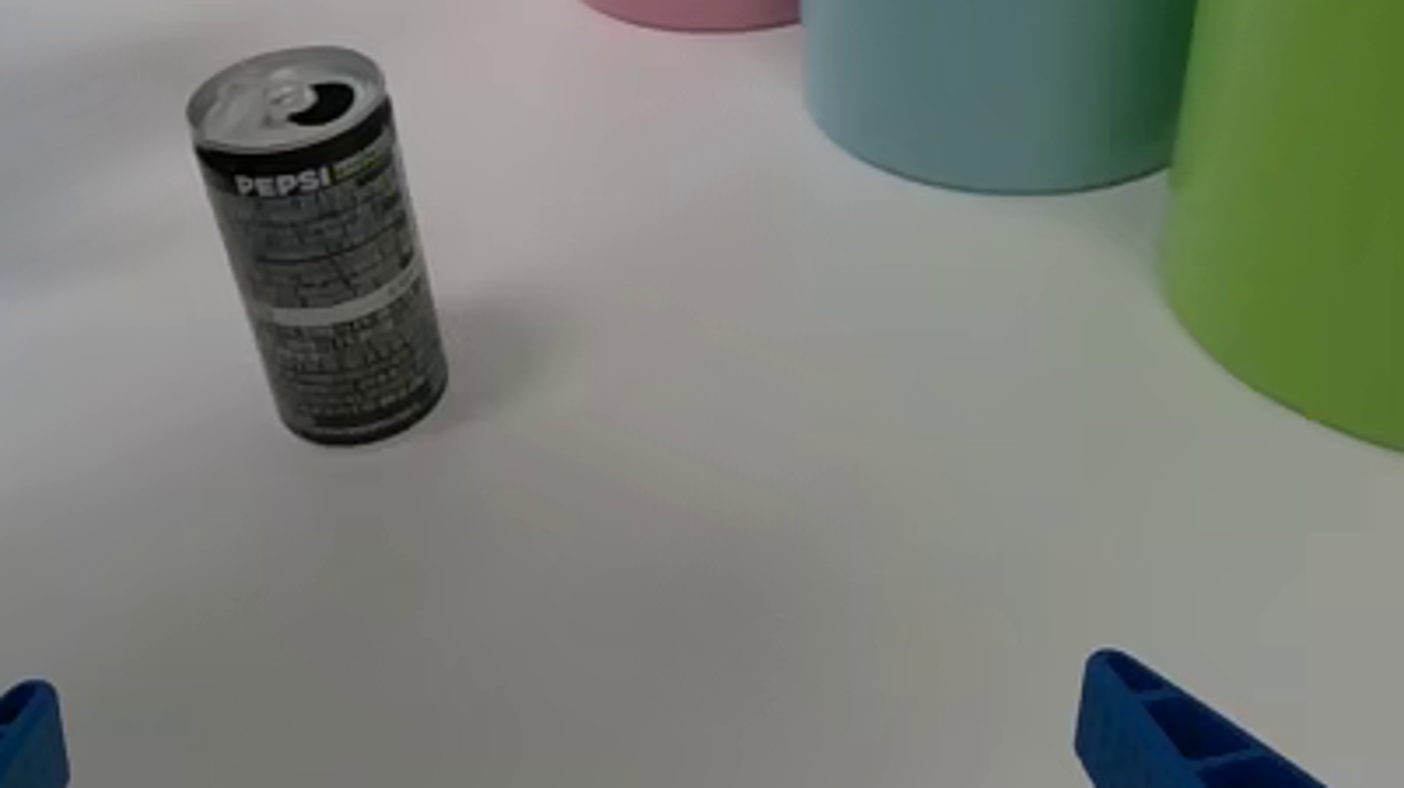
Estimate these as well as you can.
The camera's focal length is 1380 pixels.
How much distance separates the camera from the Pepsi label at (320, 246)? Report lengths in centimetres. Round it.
35 centimetres
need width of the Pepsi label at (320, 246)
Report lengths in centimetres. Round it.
5 centimetres
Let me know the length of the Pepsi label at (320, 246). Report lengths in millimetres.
111 millimetres
